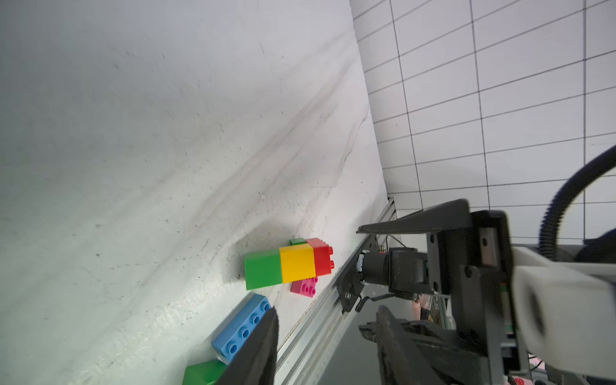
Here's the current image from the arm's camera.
Moving the green base cube seen at column 200, row 371 away from the photo's centre by pulling: which side is the puller on, right or left? Left
Printing this photo line by line beginning at the top, would the yellow cube seen at column 298, row 254 start printing earlier than the blue brick seen at column 227, row 344? Yes
If a detector's box for the green base cube seen at column 200, row 371 landed squarely on the yellow cube seen at column 298, row 254, is the box displaced to the right or left of where it belongs? Right
Nudging the blue brick seen at column 227, row 344 sideways with fingers on its left side in the camera's view: toward the gripper or away from the gripper? Toward the gripper
To close the sideways distance to the blue brick seen at column 227, row 344, should the arm shift right or left as seen by the wrist camera? Left
A graduated filter darkens the photo progressively toward its top edge. Which of the yellow cube seen at column 298, row 254 or the blue brick seen at column 227, row 344 gets darkened more? The yellow cube
